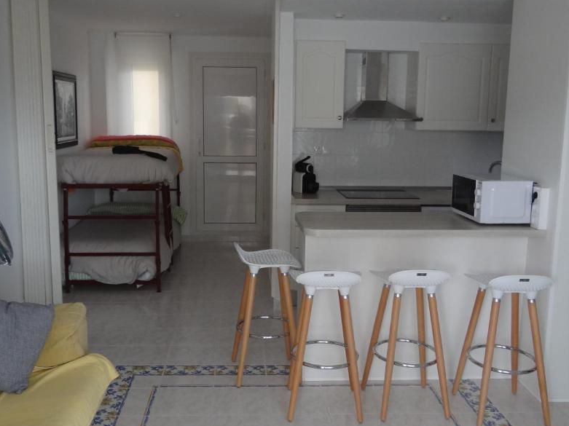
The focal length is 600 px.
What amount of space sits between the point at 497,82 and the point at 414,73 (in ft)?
2.19

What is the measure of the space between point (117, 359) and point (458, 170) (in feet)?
11.2

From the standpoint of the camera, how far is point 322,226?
3.24m

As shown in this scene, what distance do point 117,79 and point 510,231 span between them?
4.97 meters

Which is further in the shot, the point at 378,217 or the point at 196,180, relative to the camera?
the point at 196,180

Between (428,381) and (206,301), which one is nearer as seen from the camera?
(428,381)

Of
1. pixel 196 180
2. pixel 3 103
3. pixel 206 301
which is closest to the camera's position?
pixel 3 103

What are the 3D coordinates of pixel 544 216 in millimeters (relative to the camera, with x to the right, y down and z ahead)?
(1348, 18, 3173)

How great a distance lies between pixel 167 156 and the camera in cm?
576

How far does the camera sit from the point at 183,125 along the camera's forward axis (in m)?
7.01

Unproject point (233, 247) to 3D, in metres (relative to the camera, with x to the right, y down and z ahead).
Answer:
(-0.58, 0.40, 6.86)

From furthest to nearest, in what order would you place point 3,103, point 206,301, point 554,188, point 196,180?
1. point 196,180
2. point 206,301
3. point 3,103
4. point 554,188

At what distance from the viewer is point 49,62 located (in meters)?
4.19

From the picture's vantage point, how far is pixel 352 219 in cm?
345

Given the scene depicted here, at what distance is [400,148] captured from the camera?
5443 millimetres

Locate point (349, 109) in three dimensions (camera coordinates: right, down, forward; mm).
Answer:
(546, -873, 5095)

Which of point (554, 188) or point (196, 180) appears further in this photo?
point (196, 180)

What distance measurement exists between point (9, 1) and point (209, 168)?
3.34 metres

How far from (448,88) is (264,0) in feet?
5.41

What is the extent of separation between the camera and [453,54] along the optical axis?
193 inches

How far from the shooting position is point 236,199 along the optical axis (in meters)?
7.18

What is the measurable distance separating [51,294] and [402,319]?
2606mm

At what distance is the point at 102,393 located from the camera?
2.56m
